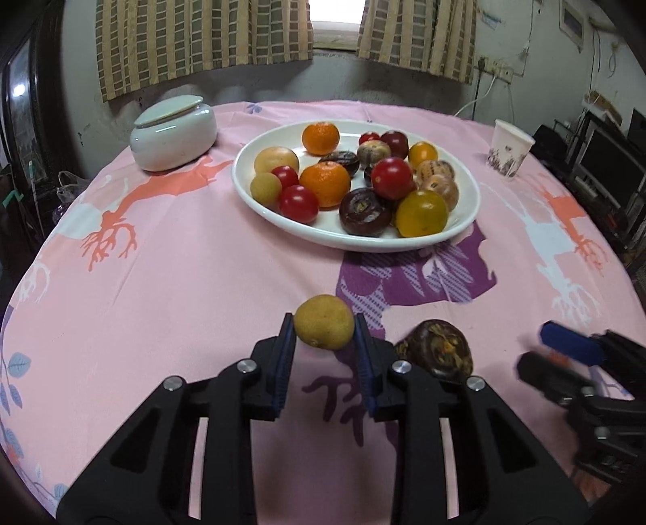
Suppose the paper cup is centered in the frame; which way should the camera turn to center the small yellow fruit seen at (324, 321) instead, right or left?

left

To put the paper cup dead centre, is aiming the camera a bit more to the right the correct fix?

yes

